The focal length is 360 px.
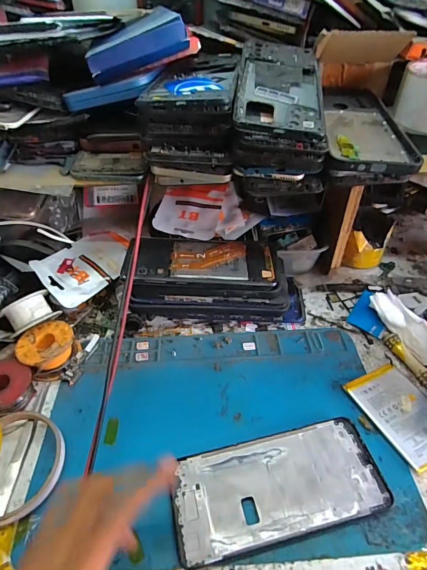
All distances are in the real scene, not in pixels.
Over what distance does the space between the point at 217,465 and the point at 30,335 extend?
0.722 ft

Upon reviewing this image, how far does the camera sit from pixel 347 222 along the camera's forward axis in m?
0.400

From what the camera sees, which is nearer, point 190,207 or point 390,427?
point 390,427

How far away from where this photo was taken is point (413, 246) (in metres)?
0.499

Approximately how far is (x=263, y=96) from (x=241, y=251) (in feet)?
0.497

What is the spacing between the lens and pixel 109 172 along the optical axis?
1.133ft

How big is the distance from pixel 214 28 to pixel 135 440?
0.414 m

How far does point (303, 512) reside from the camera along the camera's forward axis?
26.0 centimetres

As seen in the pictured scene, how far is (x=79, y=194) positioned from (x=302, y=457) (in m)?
0.408

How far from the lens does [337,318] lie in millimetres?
407

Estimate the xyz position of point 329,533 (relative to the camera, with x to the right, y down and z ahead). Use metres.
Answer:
(0.083, 0.177, 0.256)

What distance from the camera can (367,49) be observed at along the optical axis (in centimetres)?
35.2

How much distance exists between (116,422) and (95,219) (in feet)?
0.863

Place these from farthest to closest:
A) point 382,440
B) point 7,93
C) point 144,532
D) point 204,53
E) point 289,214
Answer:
point 289,214 > point 204,53 > point 7,93 > point 382,440 > point 144,532

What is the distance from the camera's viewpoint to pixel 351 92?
40.0 cm

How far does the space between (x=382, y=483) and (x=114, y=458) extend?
211mm

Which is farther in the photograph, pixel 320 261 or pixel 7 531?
pixel 320 261

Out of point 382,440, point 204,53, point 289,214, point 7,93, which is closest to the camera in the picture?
point 382,440

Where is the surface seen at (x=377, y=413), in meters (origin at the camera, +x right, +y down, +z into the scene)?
(0.145, 0.114, 0.317)

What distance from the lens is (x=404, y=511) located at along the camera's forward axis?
0.265 m

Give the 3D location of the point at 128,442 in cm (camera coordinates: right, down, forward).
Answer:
(-7.2, 13.5, 30.7)

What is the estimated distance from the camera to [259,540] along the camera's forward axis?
249 millimetres

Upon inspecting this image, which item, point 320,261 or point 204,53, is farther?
point 320,261
